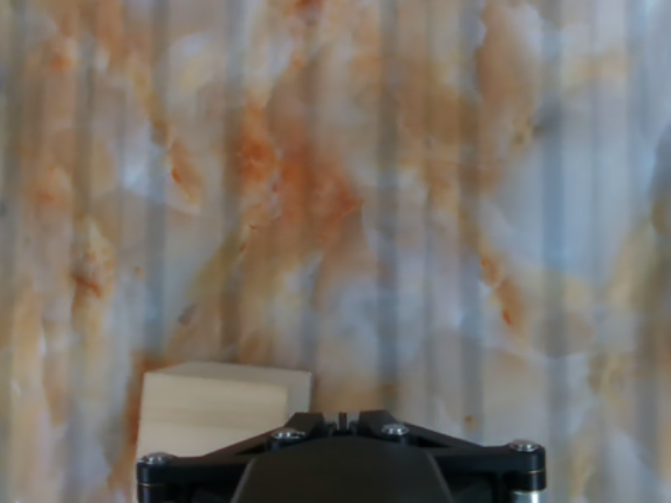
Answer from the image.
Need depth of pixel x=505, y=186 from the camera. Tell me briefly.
Maybe 0.311 metres.
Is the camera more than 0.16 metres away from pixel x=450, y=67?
yes
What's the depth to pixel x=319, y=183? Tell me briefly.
I'd say 0.321 metres.
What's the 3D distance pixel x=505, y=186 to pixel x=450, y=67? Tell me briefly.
Looks like 0.066 metres.
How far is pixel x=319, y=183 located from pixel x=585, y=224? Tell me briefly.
Somewhere around 0.132 metres.
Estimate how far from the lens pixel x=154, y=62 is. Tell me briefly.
I'd say 0.337 metres.
